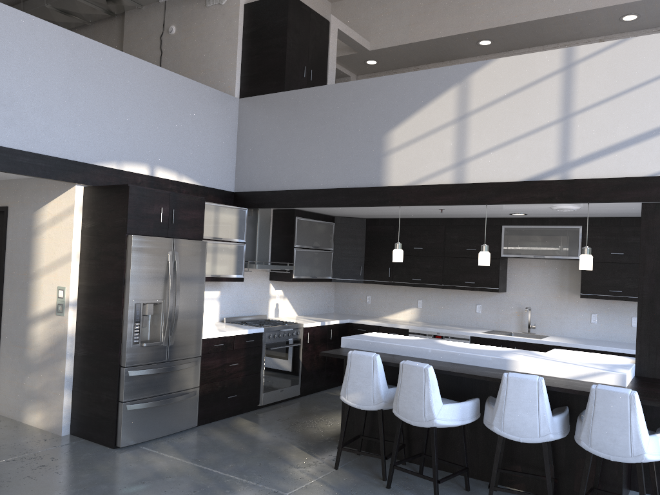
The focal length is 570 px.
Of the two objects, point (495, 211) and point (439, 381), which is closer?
point (439, 381)

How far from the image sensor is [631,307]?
21.2ft

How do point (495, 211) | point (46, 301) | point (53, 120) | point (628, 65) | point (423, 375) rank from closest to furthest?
1. point (423, 375)
2. point (628, 65)
3. point (53, 120)
4. point (46, 301)
5. point (495, 211)

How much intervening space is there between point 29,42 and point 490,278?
5.39 meters

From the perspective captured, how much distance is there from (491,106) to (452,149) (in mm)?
500

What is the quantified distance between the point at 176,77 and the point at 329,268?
3.18m

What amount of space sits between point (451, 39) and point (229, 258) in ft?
13.4

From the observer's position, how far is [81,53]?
4.99 metres

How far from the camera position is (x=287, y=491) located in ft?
13.1

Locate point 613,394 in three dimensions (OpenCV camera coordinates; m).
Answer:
(1.71, 0.83, 3.44)

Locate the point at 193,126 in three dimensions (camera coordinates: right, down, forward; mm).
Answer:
(-1458, -1394, 6114)

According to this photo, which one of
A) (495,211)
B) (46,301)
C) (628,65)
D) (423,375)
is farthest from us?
(495,211)

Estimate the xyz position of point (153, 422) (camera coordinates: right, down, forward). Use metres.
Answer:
(-1.52, 1.43, 4.93)

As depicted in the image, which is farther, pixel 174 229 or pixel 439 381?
pixel 174 229

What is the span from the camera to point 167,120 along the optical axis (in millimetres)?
5811

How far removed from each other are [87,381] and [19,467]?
885mm

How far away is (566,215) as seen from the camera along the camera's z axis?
252 inches

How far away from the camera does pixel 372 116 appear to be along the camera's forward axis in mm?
5711

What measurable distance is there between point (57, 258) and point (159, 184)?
3.98ft

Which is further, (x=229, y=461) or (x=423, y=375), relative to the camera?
(x=229, y=461)

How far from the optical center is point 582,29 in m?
6.95

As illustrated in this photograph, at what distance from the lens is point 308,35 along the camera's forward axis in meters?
6.74

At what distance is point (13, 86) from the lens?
451 cm
